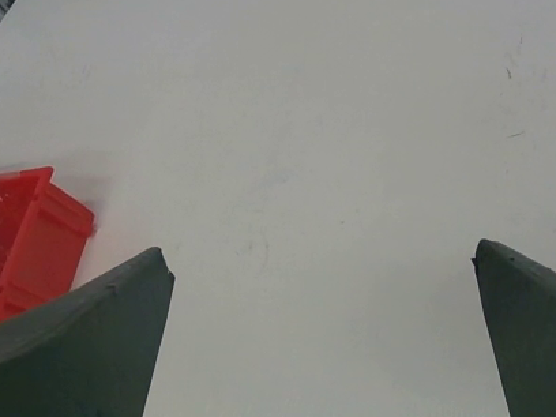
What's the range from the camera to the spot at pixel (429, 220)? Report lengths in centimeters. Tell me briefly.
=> The range from the camera to the spot at pixel (429, 220) is 41.2 centimeters.
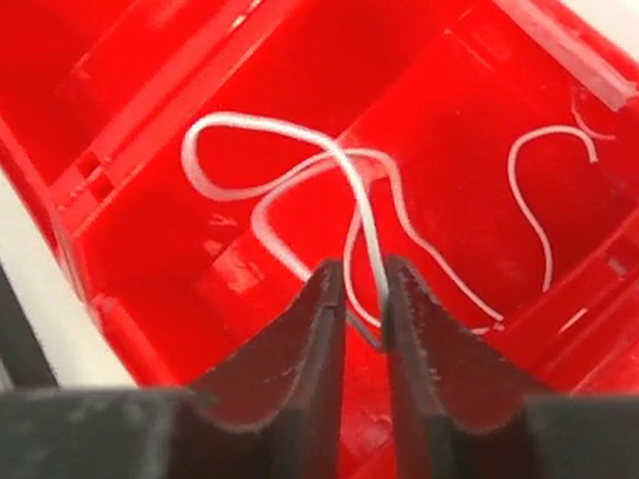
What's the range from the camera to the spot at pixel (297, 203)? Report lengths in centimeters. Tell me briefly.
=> The range from the camera to the spot at pixel (297, 203) is 25.5 centimeters.
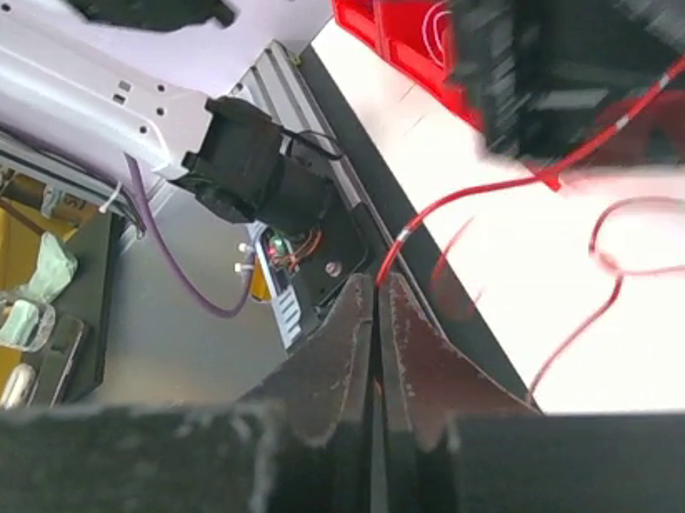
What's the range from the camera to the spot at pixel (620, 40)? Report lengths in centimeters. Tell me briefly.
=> The range from the camera to the spot at pixel (620, 40) is 15.2 centimeters.
